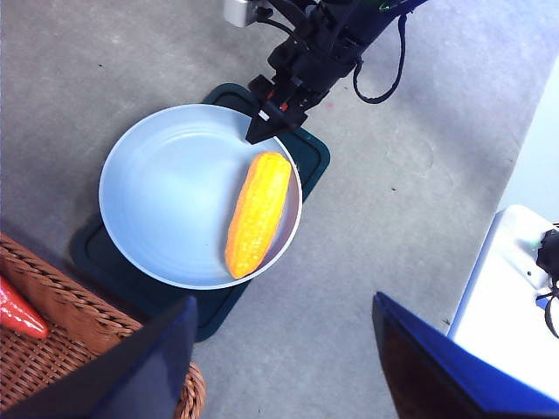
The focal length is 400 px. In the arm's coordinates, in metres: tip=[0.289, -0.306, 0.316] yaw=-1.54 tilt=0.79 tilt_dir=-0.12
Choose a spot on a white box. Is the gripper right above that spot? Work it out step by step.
White box: at (511, 297)
Spot straight below the gripper: (242, 361)
Offset right in the picture ≈ 0.313 m
Offset up in the picture ≈ 0.072 m
Picture right, in the arm's axes = (cos(yaw), sin(yaw)) = (cos(-1.54), sin(-1.54)) = (0.031, -1.000)
Picture up, in the arm's axes = (-sin(yaw), cos(yaw)) = (1.000, 0.031)
Move = offset right * picture right + offset up * picture up = 0.313 * (0.031, -1.000) + 0.072 * (1.000, 0.031) = (0.082, -0.311) m
Target = tip + move = (0.289, -0.306) + (0.082, -0.311) = (0.371, -0.617) m
Distance to move = sqrt(0.082^2 + (-0.311)^2) = 0.322 m
Lined up (within 0.02 m)? 0.322 >= 0.02, so no
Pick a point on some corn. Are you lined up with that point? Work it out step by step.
Corn: at (258, 213)
Spot straight below the gripper: (242, 361)
Offset right in the picture ≈ 0.007 m
Offset up in the picture ≈ 0.136 m
Picture right, in the arm's axes = (cos(yaw), sin(yaw)) = (cos(-1.54), sin(-1.54)) = (0.031, -1.000)
Picture up, in the arm's axes = (-sin(yaw), cos(yaw)) = (1.000, 0.031)
Move = offset right * picture right + offset up * picture up = 0.007 * (0.031, -1.000) + 0.136 * (1.000, 0.031) = (0.136, -0.003) m
Target = tip + move = (0.289, -0.306) + (0.136, -0.003) = (0.425, -0.309) m
Distance to move = sqrt(0.136^2 + (-0.003)^2) = 0.136 m
Lined up (within 0.02 m)? 0.136 >= 0.02, so no
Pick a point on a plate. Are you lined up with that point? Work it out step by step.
Plate: at (167, 196)
Spot straight below the gripper: (242, 361)
Offset right in the picture ≈ -0.089 m
Offset up in the picture ≈ 0.165 m
Picture right, in the arm's axes = (cos(yaw), sin(yaw)) = (cos(-1.54), sin(-1.54)) = (0.031, -1.000)
Picture up, in the arm's axes = (-sin(yaw), cos(yaw)) = (1.000, 0.031)
Move = offset right * picture right + offset up * picture up = -0.089 * (0.031, -1.000) + 0.165 * (1.000, 0.031) = (0.162, 0.094) m
Target = tip + move = (0.289, -0.306) + (0.162, 0.094) = (0.451, -0.212) m
Distance to move = sqrt(0.162^2 + 0.094^2) = 0.187 m
Lined up (within 0.02 m)? 0.187 >= 0.02, so no
